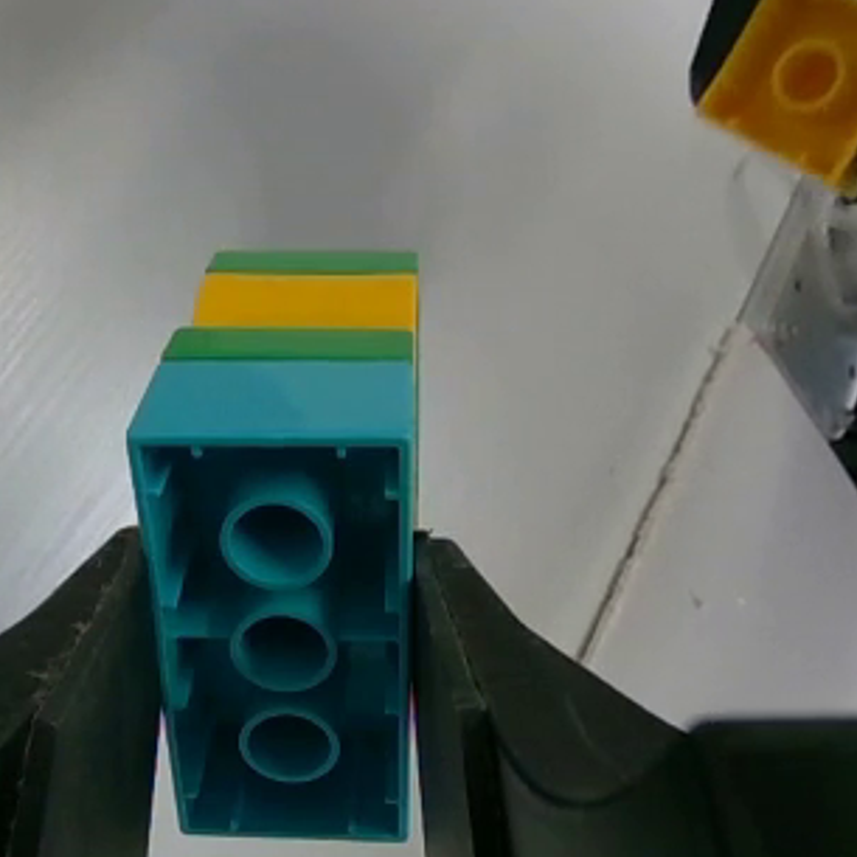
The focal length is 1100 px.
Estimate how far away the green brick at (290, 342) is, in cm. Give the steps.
True size ≈ 3.2 cm
Edges: (169, 342), (414, 342)
Size in the image = 414 - 169 = 245 px
Distance from the camera = focal length × true size / size in the image = 1100 × 3.2 / 245 = 14.4 cm
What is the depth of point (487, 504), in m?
0.392
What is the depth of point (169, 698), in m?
0.138
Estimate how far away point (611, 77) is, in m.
0.451
